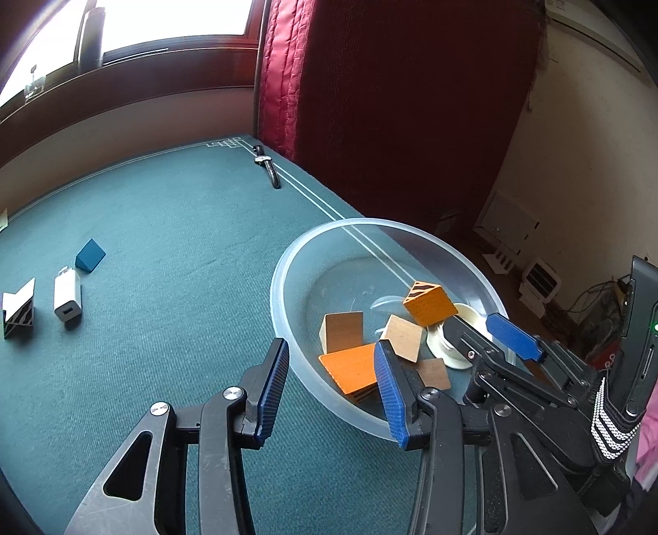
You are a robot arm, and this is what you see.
> closer one? the spot at [476, 253] / the small brown block located at [434, 373]
the small brown block located at [434, 373]
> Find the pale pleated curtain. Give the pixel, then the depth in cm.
can't see any pale pleated curtain
> Point to a pale block.
[405, 338]
> Give me the depth of the spot at [395, 414]. Roughly is fine.
~7 centimetres
> Is the spot at [119, 338] less than 37 centimetres from the camera?
yes
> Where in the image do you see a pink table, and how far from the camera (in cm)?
not in frame
> How much distance separates the camera from the green-covered counter located at [165, 247]? Roughly is fine.
~23 centimetres
